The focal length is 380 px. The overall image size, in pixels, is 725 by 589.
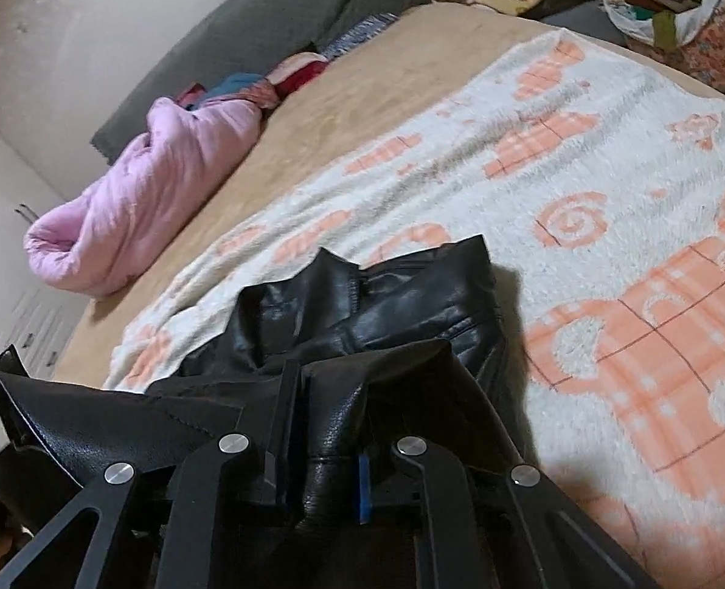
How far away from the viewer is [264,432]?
84 mm

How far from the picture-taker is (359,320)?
297mm

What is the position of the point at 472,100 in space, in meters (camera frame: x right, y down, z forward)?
(0.176, -0.293, 0.501)

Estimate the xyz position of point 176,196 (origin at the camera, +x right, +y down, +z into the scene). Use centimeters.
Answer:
(-55.5, -29.5, 99.1)

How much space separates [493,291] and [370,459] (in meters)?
0.20

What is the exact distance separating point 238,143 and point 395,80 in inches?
23.91

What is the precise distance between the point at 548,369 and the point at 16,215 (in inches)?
124.92

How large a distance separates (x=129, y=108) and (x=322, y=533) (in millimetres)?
2511

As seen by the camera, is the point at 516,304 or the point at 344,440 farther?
the point at 516,304

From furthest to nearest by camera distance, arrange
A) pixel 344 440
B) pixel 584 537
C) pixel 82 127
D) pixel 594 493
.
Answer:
pixel 82 127
pixel 594 493
pixel 344 440
pixel 584 537

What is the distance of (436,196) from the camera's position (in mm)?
404

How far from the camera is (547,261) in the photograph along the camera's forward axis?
273 millimetres

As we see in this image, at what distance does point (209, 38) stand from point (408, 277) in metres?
2.04

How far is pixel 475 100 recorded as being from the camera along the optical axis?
0.50 m

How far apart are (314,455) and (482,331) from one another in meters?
0.17

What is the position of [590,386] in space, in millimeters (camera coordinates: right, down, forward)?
(143, 58, 196)

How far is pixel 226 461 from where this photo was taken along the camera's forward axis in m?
0.07

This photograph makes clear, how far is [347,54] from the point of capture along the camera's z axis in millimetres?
1378

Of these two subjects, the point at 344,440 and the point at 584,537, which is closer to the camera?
the point at 584,537

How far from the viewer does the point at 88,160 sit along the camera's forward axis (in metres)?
2.07

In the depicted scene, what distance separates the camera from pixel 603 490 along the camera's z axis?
152mm

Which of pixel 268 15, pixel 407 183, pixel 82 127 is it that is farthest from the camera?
pixel 82 127

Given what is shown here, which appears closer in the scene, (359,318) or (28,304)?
(359,318)
